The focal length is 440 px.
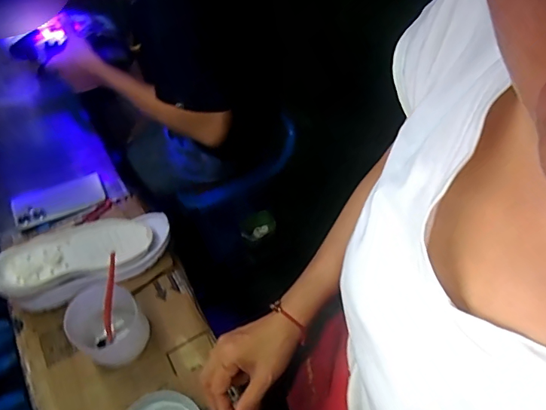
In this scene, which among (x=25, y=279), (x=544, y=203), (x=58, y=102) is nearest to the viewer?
(x=544, y=203)

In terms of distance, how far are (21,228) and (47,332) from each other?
0.716 ft

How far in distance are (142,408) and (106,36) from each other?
0.647 m

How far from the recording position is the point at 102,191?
0.842m

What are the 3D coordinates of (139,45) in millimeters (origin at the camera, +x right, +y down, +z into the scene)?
(-268, -320, 890)

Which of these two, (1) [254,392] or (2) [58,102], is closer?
(1) [254,392]

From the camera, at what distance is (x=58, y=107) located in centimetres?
98.6

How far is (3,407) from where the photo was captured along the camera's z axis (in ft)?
2.193

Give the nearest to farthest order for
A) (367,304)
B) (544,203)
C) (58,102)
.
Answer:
(544,203), (367,304), (58,102)

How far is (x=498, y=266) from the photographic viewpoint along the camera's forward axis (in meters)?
0.200

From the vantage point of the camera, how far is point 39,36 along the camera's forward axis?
0.814m

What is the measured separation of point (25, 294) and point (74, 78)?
0.391 m

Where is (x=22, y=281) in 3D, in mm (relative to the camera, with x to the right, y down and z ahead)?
(-366, 112, 648)

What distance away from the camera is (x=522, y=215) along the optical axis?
0.192 metres

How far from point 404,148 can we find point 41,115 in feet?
3.172

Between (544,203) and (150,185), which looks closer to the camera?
(544,203)

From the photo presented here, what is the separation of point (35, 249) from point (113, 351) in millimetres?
216

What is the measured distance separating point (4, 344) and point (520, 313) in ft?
2.571

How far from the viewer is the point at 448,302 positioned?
21.4 centimetres

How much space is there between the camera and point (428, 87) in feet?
0.963

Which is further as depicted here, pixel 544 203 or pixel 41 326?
pixel 41 326

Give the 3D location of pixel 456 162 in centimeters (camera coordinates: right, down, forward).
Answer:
(9.3, -2.1, 22.4)

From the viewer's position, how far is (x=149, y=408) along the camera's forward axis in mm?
560
